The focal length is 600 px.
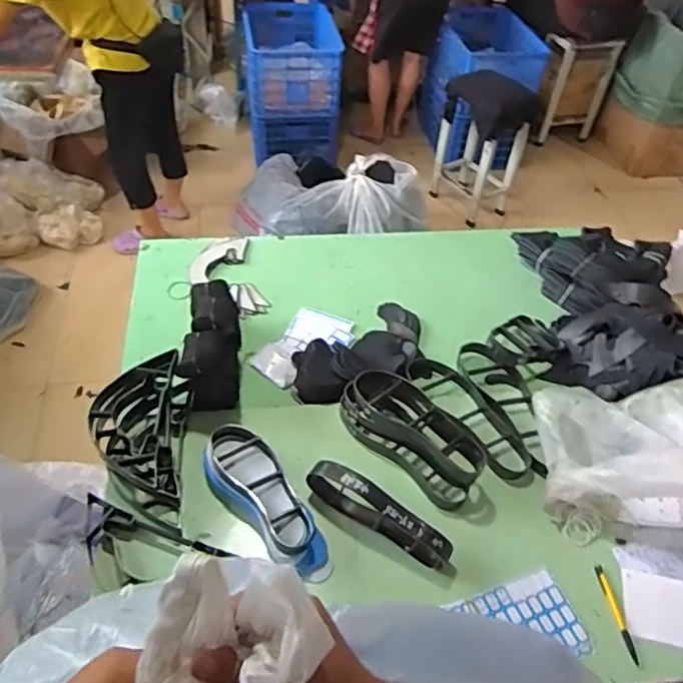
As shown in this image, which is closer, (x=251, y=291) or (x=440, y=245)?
(x=251, y=291)

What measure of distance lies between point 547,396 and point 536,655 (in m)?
0.597

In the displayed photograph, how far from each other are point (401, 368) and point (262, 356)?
0.894 feet

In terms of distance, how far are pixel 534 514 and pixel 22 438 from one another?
1480 millimetres

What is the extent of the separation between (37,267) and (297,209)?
3.317 ft

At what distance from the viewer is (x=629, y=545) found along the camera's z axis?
3.165ft

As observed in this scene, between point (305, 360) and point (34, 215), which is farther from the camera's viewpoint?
point (34, 215)

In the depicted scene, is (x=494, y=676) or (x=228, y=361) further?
(x=228, y=361)

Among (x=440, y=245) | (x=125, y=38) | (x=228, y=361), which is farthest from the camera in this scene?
(x=125, y=38)

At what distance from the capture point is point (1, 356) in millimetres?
1946

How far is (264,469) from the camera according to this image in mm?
961

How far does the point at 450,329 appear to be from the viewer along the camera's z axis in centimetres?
130.8

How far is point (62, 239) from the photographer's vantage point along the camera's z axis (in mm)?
2354

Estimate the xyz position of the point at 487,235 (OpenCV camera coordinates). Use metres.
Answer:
(0.361, -0.261, 1.487)

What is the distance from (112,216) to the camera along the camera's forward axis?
248.3 centimetres

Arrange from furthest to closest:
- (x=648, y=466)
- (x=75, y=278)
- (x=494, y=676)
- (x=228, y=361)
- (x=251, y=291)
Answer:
(x=75, y=278), (x=251, y=291), (x=228, y=361), (x=648, y=466), (x=494, y=676)

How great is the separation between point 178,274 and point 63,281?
1.149 metres

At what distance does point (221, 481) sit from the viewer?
95.1 centimetres

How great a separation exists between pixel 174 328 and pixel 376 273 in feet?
1.547

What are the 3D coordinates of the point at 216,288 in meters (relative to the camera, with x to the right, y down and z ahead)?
(-0.238, -0.100, 1.147)

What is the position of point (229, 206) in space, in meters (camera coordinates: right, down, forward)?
(-0.524, -0.632, 2.819)

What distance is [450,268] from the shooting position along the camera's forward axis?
56.51 inches

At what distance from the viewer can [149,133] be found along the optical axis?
7.036 feet
